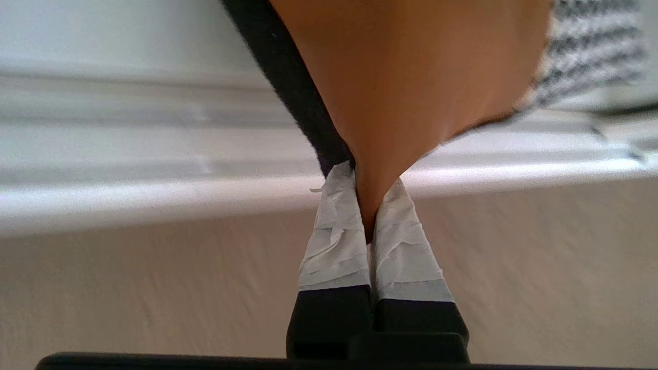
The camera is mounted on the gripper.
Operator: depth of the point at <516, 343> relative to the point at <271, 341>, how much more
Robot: 132 mm
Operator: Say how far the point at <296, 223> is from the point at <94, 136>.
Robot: 198 mm
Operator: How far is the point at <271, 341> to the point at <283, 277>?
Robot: 66 mm
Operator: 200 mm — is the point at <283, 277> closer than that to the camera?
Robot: no
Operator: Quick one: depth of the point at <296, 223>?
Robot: 364 mm
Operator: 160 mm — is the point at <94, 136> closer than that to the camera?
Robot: no
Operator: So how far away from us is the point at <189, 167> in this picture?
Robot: 252 mm
